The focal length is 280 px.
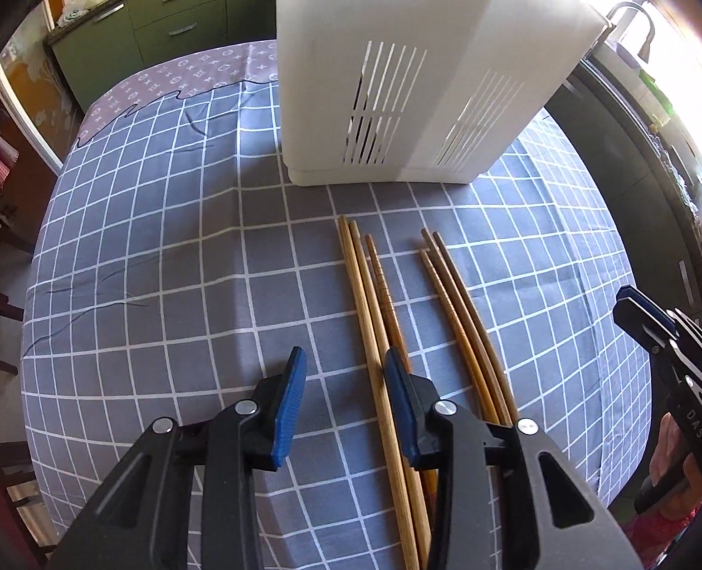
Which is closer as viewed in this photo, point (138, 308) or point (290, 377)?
point (290, 377)

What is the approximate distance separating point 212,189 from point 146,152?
3.21 inches

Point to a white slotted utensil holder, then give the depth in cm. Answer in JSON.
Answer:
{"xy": [415, 81], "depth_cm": 9.1}

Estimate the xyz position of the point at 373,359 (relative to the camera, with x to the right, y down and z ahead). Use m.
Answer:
(0.011, 0.036, 0.132)

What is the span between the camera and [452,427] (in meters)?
0.068

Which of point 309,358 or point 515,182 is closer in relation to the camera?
point 309,358

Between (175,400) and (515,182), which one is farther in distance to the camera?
(515,182)

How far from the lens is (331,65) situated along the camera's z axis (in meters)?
0.080

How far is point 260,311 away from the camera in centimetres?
13.3

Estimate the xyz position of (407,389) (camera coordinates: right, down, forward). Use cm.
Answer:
(1.9, 3.6, 8.9)

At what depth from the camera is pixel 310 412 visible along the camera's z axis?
0.122 meters

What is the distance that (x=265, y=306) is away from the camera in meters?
0.134

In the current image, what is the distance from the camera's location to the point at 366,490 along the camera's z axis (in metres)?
0.113

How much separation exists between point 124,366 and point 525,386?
0.237m

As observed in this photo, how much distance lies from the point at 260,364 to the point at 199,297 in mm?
47

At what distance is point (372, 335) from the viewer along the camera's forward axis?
0.443ft

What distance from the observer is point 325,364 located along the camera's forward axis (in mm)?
130

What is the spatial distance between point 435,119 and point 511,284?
113 millimetres
